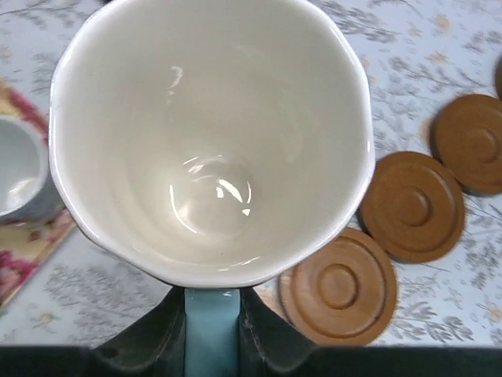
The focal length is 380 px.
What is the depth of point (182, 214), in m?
0.140
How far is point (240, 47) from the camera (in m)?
0.108
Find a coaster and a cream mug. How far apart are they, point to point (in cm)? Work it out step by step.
Coaster: pixel (413, 210), depth ≈ 35.9 cm
Cream mug: pixel (213, 144), depth ≈ 13.7 cm
Gap in the image plane ≈ 19.0 cm
Depth gap = 35.9 - 13.7 = 22.2 cm
Straight-line distance = sqrt(gap in the image plane^2 + depth gap^2) = sqrt(19.0^2 + 22.2^2) = 29.2 cm
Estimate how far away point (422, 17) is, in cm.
41.2
